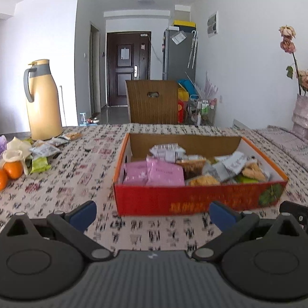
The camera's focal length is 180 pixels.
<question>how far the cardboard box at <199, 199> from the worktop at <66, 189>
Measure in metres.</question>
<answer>0.268 m</answer>
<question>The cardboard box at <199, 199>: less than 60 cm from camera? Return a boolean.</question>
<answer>true</answer>
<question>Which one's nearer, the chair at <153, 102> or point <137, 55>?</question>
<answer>the chair at <153, 102></answer>
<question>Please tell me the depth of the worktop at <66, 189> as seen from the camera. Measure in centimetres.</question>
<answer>34.0 cm</answer>
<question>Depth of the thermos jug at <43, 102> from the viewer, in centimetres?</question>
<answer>53.4 cm</answer>
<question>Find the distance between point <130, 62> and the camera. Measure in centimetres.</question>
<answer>425.4 cm</answer>
